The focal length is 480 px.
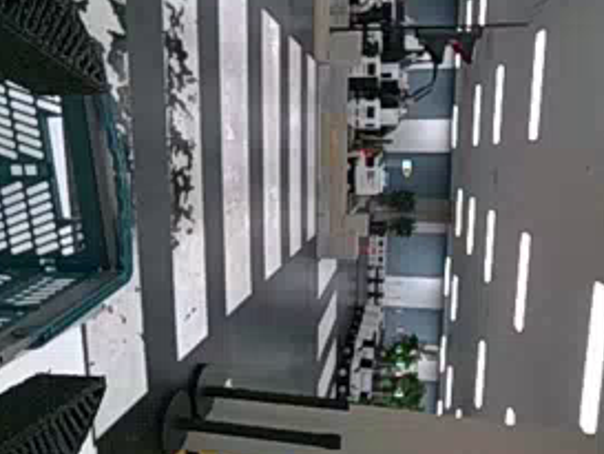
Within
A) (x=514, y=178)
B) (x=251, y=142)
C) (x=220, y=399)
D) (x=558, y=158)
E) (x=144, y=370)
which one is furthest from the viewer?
(x=514, y=178)

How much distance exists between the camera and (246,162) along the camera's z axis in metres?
3.551

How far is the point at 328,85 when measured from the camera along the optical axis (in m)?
6.905

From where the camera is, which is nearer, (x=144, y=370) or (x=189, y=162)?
(x=144, y=370)

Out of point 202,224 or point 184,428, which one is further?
point 202,224

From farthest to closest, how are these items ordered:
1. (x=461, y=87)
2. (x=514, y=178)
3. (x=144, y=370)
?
(x=461, y=87)
(x=514, y=178)
(x=144, y=370)

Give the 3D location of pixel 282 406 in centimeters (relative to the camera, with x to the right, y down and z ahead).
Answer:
(-13.1, 114.9, 304.4)

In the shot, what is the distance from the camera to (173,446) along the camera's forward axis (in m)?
2.439

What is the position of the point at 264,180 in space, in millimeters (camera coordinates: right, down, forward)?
(-321, -390, 4039)

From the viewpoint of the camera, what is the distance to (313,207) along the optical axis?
20.681 feet

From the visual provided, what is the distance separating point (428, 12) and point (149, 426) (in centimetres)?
1316.3

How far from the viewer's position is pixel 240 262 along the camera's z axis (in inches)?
138.22

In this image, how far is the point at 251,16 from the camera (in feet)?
11.667

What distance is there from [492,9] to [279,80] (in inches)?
247.39

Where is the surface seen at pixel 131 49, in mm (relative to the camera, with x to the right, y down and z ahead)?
(-727, -755, 2022)

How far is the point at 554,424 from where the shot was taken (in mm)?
4720

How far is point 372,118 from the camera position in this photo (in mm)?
8950

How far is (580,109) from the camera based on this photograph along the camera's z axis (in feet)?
14.471

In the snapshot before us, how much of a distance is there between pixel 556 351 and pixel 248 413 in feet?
11.061

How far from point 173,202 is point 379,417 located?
1776mm

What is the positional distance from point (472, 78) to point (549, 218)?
672.1 cm

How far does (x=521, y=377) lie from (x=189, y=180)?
5.193 m

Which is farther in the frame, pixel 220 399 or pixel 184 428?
pixel 220 399
